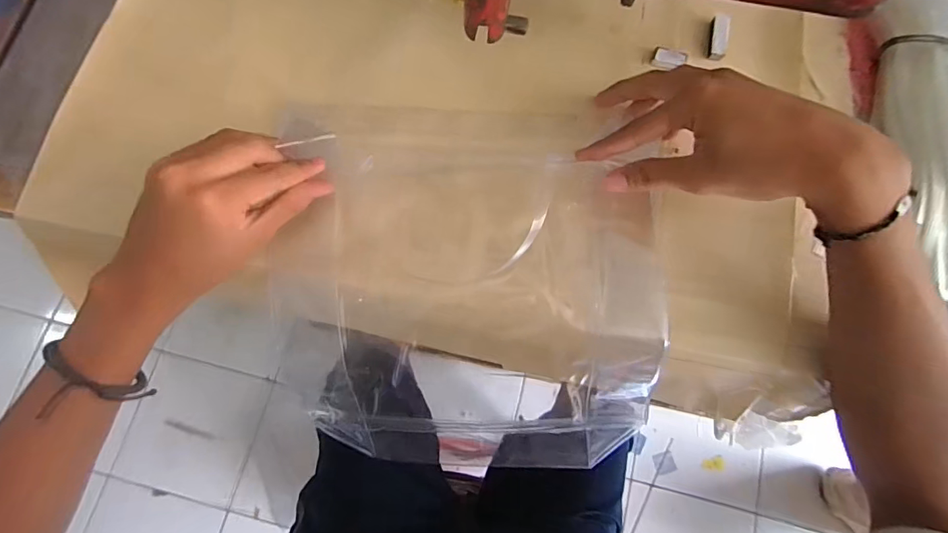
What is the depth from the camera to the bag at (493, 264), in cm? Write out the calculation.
Edges: (273, 286), (666, 286)
True size parallel to the image plane ≈ 30.1 cm
Apparent size = 666 - 273 = 393 px
Focal length ≈ 470 px
Distance = focal length × true size / apparent size = 470 × 30.1 / 393 = 36.0 cm
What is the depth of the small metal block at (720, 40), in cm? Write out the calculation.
Edges: (721, 14), (716, 60)
True size parallel to the image plane ≈ 3.7 cm
Apparent size = √((721 - 716)² + (60 - 14)²) = 46 px
Distance = focal length × true size / apparent size = 470 × 3.7 / 46 = 37.8 cm
